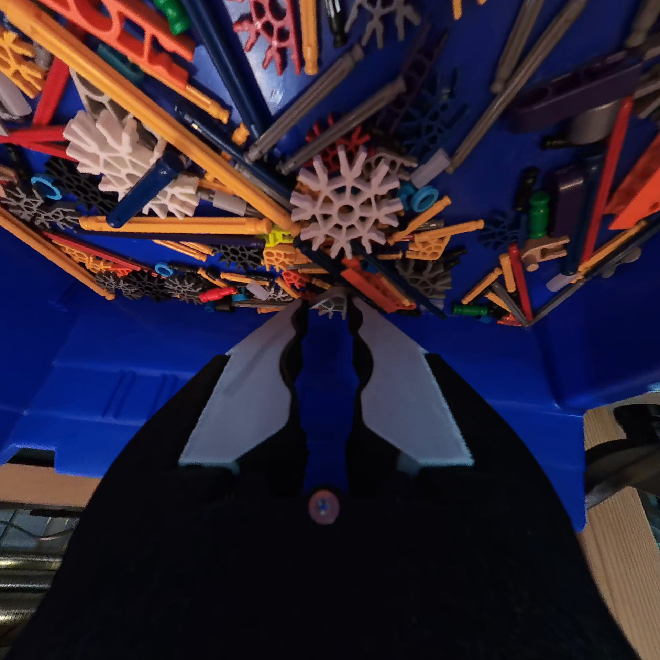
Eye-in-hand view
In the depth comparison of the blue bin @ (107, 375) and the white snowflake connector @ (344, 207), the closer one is the white snowflake connector.
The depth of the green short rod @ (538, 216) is 10 cm.
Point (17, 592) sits 350 cm from the camera.
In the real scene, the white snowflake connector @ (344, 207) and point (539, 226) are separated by 7 cm, point to point.
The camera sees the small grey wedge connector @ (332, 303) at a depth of 14 cm.
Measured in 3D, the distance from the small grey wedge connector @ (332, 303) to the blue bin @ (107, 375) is 13 cm.
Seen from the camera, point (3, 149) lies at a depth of 10 cm.
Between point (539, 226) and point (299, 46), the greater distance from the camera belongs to point (539, 226).
